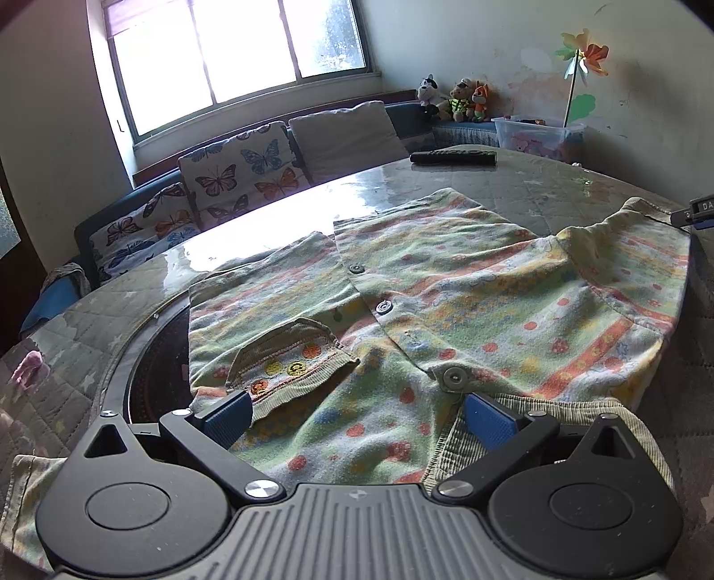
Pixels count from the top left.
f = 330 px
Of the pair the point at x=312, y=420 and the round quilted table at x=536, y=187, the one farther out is the round quilted table at x=536, y=187.
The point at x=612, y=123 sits 39 inches from the camera.
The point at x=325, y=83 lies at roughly 87 inches from the camera.
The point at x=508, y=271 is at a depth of 9 inches.
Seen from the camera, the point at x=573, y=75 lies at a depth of 36 inches.
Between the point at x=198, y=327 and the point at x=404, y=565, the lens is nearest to the point at x=404, y=565.
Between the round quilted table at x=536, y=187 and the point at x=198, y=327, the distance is 18 inches.
